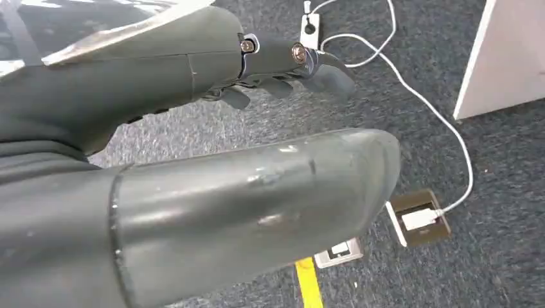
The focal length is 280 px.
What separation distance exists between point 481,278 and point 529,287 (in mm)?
91

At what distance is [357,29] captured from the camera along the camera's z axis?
0.907 meters

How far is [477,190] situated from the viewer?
67.9 cm

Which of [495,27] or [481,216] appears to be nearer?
[495,27]

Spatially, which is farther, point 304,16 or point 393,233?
point 304,16

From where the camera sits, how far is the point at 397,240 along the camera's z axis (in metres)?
0.674

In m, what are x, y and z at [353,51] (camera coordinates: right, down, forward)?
(0.243, -0.337, 0.880)

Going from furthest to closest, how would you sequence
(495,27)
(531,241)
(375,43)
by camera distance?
1. (375,43)
2. (531,241)
3. (495,27)

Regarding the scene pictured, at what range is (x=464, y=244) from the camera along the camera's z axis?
25.43 inches

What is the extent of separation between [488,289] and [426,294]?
133mm

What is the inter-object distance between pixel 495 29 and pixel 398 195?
0.418 m

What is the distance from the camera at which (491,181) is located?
681mm

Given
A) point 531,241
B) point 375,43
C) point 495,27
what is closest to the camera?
point 495,27

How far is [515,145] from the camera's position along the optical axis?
70.2 centimetres

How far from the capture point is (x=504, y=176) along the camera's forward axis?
26.76 inches

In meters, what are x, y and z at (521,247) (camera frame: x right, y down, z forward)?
(0.559, 0.211, 0.624)

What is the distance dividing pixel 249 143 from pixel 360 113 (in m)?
0.340

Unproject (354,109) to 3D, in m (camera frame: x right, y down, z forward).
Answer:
(0.227, -0.137, 0.812)

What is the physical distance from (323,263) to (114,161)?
2.392ft

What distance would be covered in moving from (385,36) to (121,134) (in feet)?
3.066

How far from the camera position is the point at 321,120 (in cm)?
82.0

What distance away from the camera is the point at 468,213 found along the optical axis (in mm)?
665

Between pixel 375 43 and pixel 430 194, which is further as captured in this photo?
pixel 375 43
